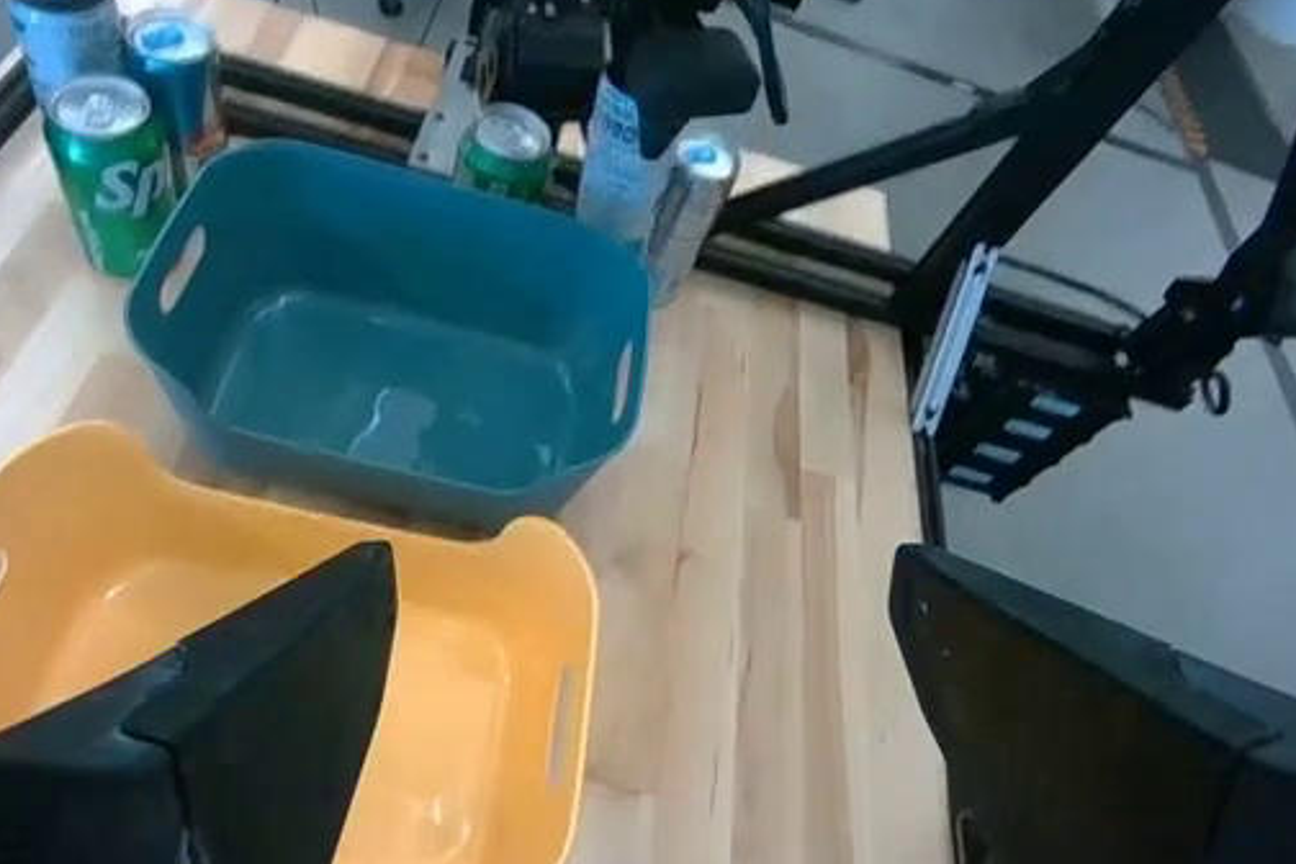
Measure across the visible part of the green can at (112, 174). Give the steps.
Real span ≈ 6.7 cm
Edge pixels: (62, 190), (170, 156)
Apparent span = √((170 − 62)² + (190 − 156)²) = 113 px
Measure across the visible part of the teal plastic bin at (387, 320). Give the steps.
Real span ≈ 20.3 cm
Edge pixels: (349, 493), (428, 177)
Apparent span = √((428 − 349)² + (493 − 177)²) = 326 px
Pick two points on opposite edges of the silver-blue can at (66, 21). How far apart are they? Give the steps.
Real span ≈ 5.7 cm
Edge pixels: (19, 36), (118, 6)
Apparent span = √((118 − 19)² + (36 − 6)²) = 103 px
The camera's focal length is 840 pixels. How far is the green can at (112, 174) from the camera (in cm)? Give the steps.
Distance from the camera = focal length × real span / apparent span = 840 × 6.7 / 113 = 49.8 cm
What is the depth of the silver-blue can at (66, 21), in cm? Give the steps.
Distance from the camera = focal length × real span / apparent span = 840 × 5.7 / 103 = 46.5 cm
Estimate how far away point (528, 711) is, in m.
0.445
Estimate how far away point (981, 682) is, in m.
0.087
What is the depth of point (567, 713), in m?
0.383
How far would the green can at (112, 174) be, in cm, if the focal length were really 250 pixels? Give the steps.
Distance from the camera = focal length × real span / apparent span = 250 × 6.7 / 113 = 14.8 cm
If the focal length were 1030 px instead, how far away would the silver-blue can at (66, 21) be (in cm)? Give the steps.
Distance from the camera = focal length × real span / apparent span = 1030 × 5.7 / 103 = 57.0 cm
